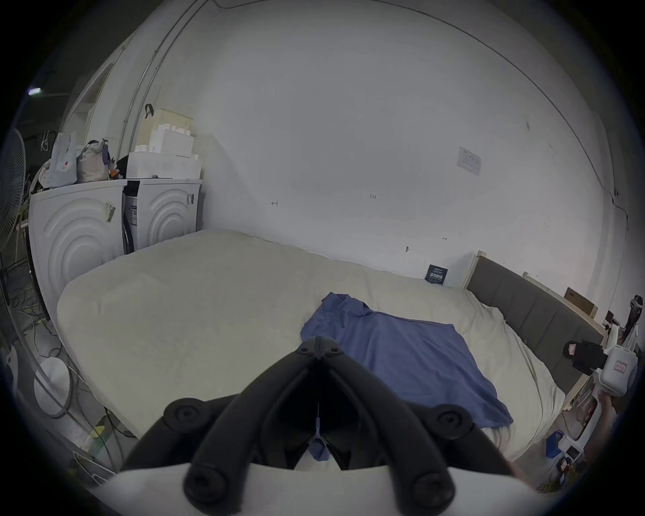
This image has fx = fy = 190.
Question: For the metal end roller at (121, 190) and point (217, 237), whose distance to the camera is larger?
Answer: Metal end roller not visible.

Question: Determine the distance from point (293, 127) to point (225, 233).
Answer: 0.860 m.

Question: Does the photo show a bed? Answer yes or no.
Answer: Yes.

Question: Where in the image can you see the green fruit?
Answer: Can't see any green fruit.

